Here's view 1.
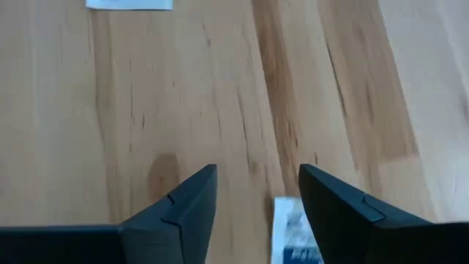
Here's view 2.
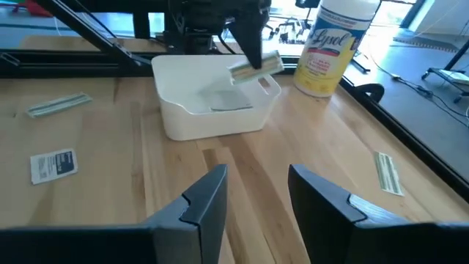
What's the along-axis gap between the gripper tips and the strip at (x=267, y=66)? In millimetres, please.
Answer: Roughly 276 millimeters.
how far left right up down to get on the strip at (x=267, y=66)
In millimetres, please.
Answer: 32 millimeters right and 24 millimeters up.
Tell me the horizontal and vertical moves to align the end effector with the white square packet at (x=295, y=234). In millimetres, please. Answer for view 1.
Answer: 21 millimeters right and 45 millimeters down.
